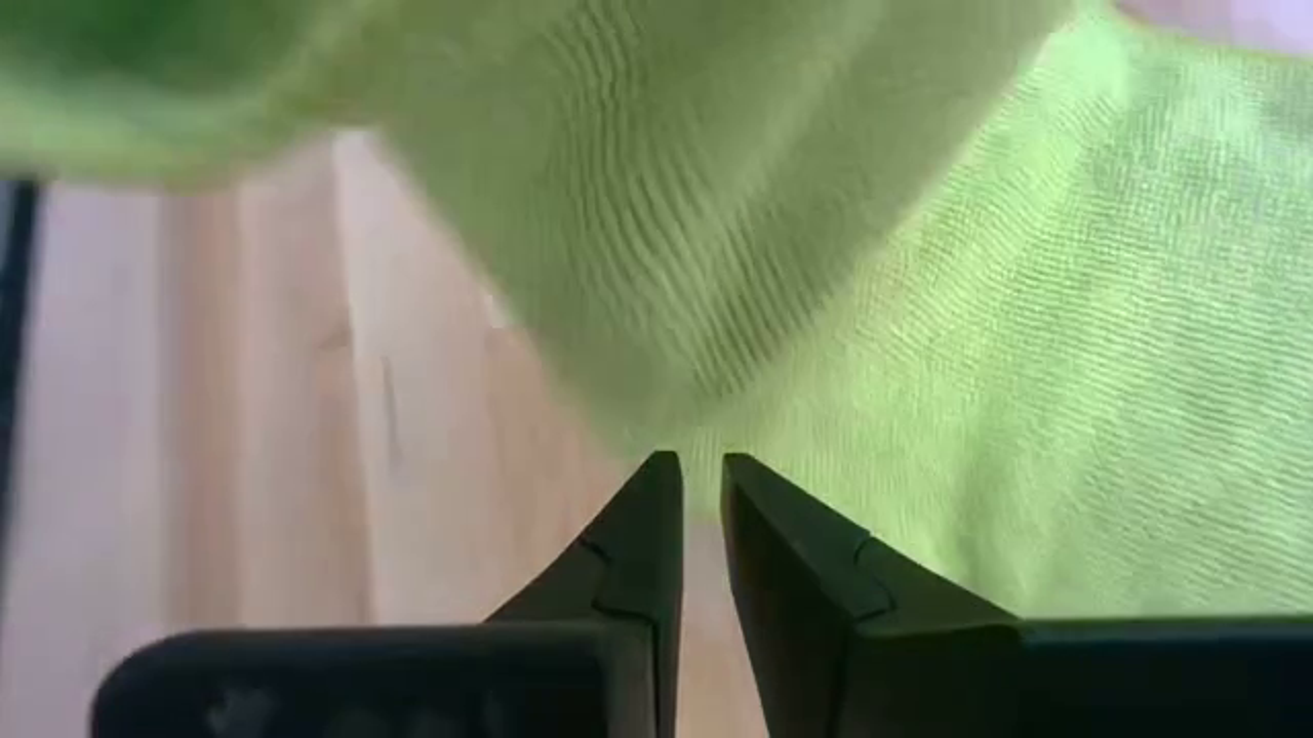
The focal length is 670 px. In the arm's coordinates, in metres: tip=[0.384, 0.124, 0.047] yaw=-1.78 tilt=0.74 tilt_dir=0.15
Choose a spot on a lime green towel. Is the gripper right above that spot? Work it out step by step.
Lime green towel: at (887, 236)
Where the gripper would land: (768, 515)
Gap right in the picture ~ 0.031 m
Gap up in the picture ~ 0.050 m
Picture right, in the arm's axes = (cos(yaw), sin(yaw)) = (cos(-1.78), sin(-1.78)) = (-0.208, -0.978)
Picture up, in the arm's axes = (-sin(yaw), cos(yaw)) = (0.978, -0.208)
Move = gap right * picture right + gap up * picture up = 0.031 * (-0.208, -0.978) + 0.050 * (0.978, -0.208) = (0.042, -0.041) m
Target = tip + move = (0.384, 0.124) + (0.042, -0.041) = (0.426, 0.083) m
Distance to move = sqrt(0.042**2 + (-0.041)**2) = 0.059 m
Lined up (within 0.02 m)? 0.059 >= 0.02, so no
